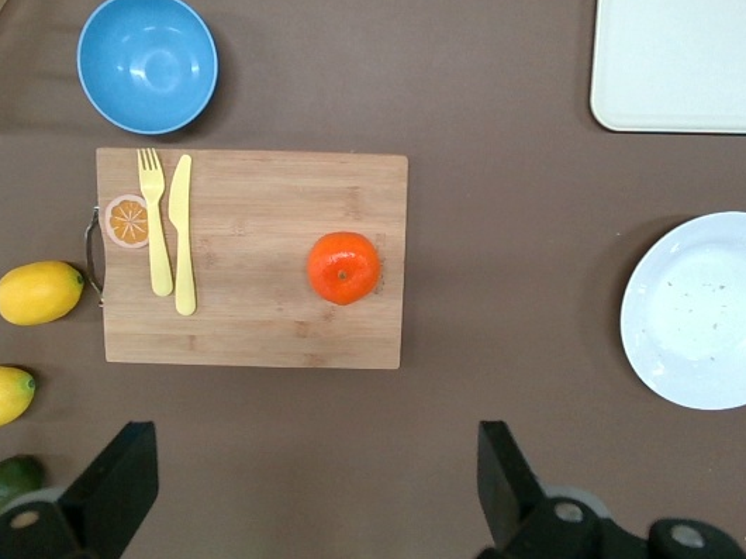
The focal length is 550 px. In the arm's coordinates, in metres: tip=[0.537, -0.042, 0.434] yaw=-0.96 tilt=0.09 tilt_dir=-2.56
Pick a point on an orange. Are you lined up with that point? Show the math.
Orange: pixel (344, 262)
Spot straight below the gripper: (344, 213)
Gap right in the picture ≈ 0.000 m
Gap up in the picture ≈ -0.039 m
Picture right, in the arm's axes = (cos(yaw), sin(yaw)) = (cos(-0.96), sin(-0.96)) = (0.574, -0.819)
Picture up, in the arm's axes = (-sin(yaw), cos(yaw)) = (0.819, 0.574)
Move = gap right × picture right + gap up × picture up = 0.000 × (0.574, -0.819) + (-0.039) × (0.819, 0.574) = (-0.032, -0.022) m
New position = tip + move = (0.537, -0.042) + (-0.032, -0.022) = (0.505, -0.064) m
Length of the move = √((-0.032)² + (-0.022)²) = 0.039 m
Lined up (within 0.02 m)? 0.039 ≥ 0.02, so no
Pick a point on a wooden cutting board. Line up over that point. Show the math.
Wooden cutting board: pixel (262, 206)
Spot straight below the gripper: (344, 213)
Gap right in the picture ≈ -0.088 m
Gap up in the picture ≈ 0.010 m
Picture right, in the arm's axes = (cos(yaw), sin(yaw)) = (cos(-0.96), sin(-0.96)) = (0.574, -0.819)
Picture up, in the arm's axes = (-sin(yaw), cos(yaw)) = (0.819, 0.574)
Move = gap right × picture right + gap up × picture up = -0.088 × (0.574, -0.819) + 0.010 × (0.819, 0.574) = (-0.042, 0.078) m
New position = tip + move = (0.537, -0.042) + (-0.042, 0.078) = (0.495, 0.036) m
Length of the move = √((-0.042)² + 0.078²) = 0.089 m
Already lined up (within 0.02 m)? 0.089 ≥ 0.02, so no
